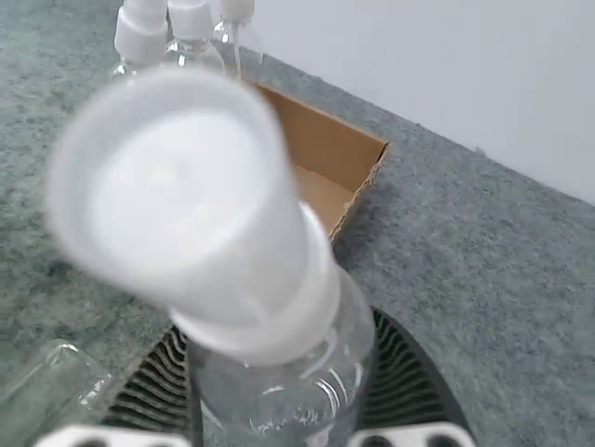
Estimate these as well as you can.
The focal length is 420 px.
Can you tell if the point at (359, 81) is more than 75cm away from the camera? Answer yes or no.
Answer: no
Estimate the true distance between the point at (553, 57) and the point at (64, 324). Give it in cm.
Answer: about 46.3cm
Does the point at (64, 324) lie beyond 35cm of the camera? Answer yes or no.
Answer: no
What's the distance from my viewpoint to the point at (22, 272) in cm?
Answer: about 25.4cm
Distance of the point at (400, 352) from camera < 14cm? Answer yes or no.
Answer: yes
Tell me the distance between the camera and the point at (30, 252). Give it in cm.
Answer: about 26.4cm
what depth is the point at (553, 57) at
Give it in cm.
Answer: about 40.3cm
